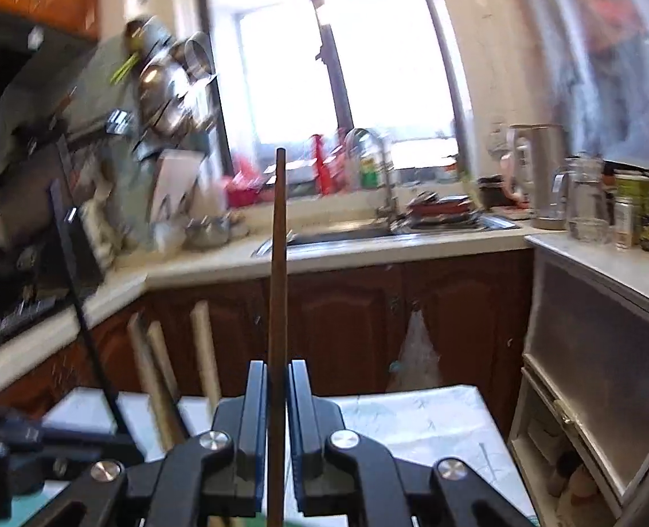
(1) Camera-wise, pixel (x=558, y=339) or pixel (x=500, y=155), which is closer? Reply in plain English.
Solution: Pixel (x=558, y=339), it seems.
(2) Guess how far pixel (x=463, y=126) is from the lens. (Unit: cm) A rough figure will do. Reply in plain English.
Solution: Approximately 151 cm.
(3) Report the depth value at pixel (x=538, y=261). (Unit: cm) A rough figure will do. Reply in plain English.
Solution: About 81 cm.
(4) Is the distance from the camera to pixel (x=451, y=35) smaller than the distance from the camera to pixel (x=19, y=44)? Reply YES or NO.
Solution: NO.
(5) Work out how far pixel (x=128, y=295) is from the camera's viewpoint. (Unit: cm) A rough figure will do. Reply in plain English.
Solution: Roughly 80 cm.
